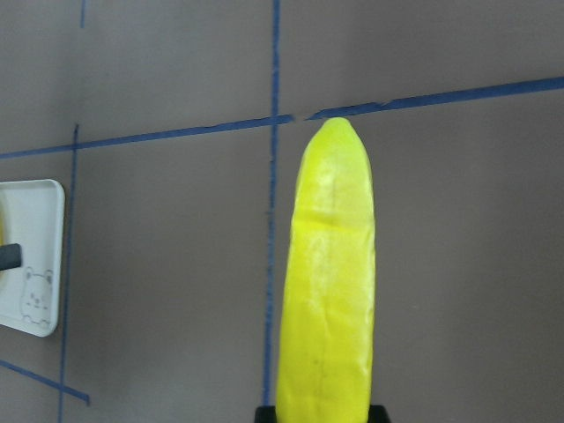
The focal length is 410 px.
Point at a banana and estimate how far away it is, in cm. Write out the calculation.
Location: (330, 288)
Opposite edges: (286, 268), (374, 274)
Span in the image = √((374 - 286)² + (274 - 268)²) = 88 px
Actual span ≈ 3.0 cm
Distance = focal length × actual span / span in the image = 410 × 3.0 / 88 = 14.0 cm
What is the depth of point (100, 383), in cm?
61.7
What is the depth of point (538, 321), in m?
0.33
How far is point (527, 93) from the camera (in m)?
0.35
